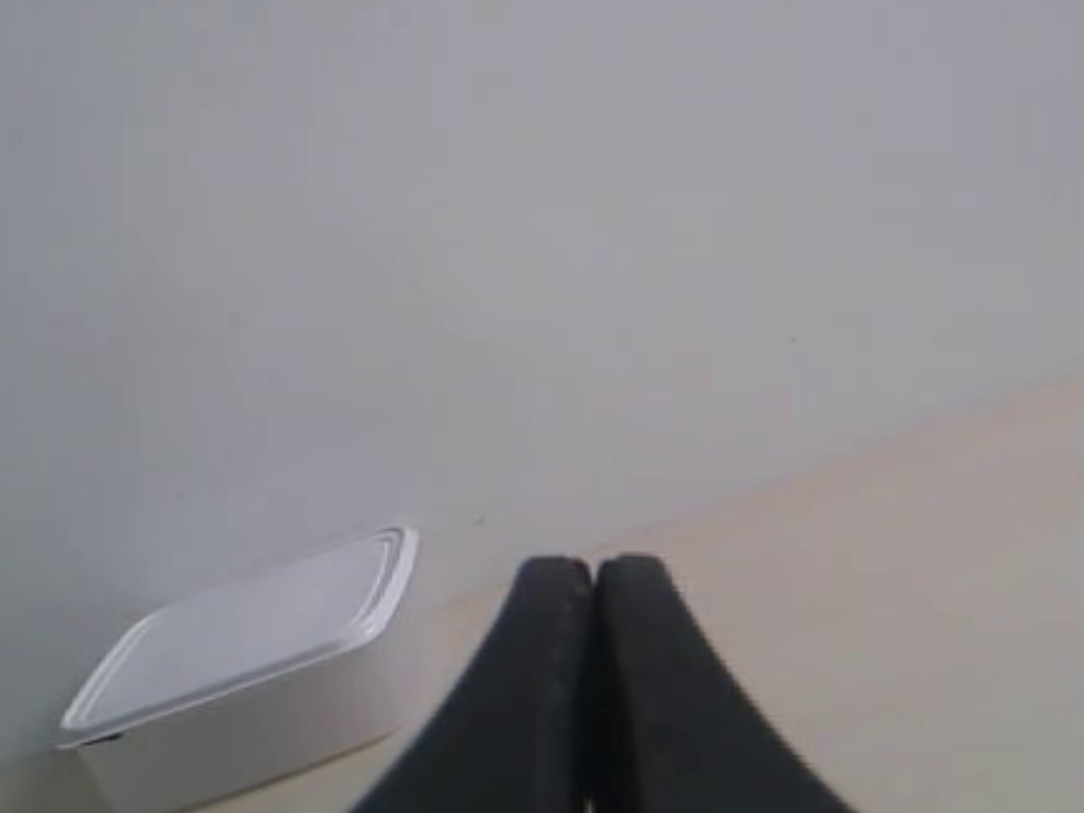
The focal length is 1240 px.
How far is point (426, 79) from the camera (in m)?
0.64
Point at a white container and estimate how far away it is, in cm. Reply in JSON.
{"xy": [265, 675], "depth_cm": 62.2}
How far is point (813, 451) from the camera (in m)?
0.72
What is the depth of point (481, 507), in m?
0.72
